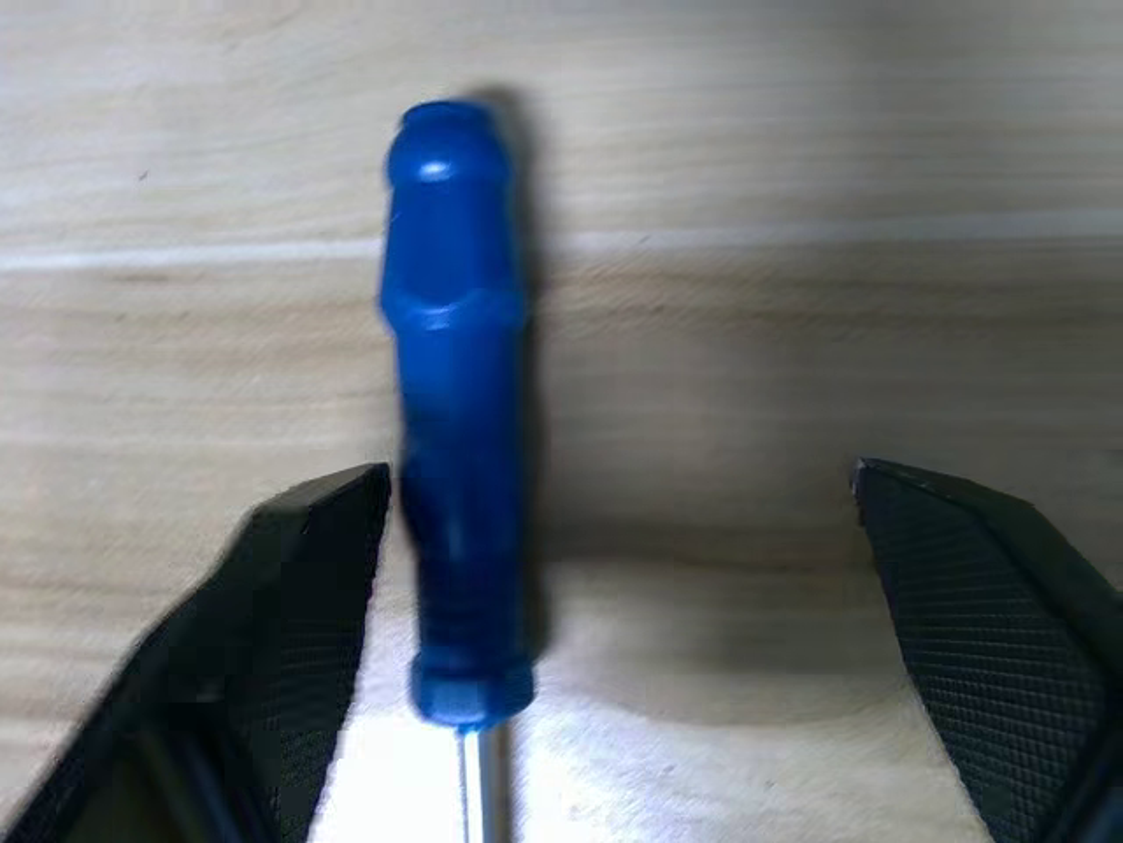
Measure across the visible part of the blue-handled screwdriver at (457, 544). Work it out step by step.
Physical size ≈ 10.6 cm
Opposite edges: (449, 100), (462, 805)
Size in the image = sqrt((462 - 449)^2 + (805 - 100)^2) = 705 px
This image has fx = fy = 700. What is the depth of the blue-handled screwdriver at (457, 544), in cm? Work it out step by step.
Depth = focal length * physical size / size in the image = 700 * 10.6 / 705 = 10.5 cm
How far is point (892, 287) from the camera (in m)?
0.11
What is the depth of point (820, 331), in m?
0.11
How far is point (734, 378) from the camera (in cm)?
10.7
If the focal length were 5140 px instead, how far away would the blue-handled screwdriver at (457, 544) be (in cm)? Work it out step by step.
Depth = focal length * physical size / size in the image = 5140 * 10.6 / 705 = 77.3 cm
